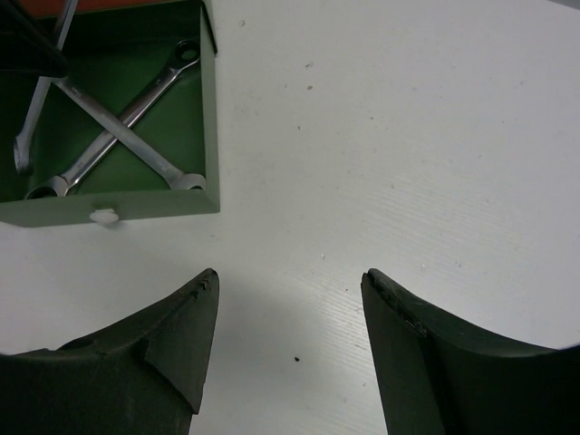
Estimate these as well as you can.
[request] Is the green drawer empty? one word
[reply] No
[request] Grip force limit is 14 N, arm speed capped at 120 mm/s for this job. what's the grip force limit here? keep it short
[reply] 14 N
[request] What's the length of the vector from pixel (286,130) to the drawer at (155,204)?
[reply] The distance is about 14.4 centimetres.
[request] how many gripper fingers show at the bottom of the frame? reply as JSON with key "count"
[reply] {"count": 2}
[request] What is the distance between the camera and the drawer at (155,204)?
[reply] Approximately 28.7 centimetres.
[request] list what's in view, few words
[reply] green drawer, metal wrenches, white knob, white tabletop, black gripper fingers
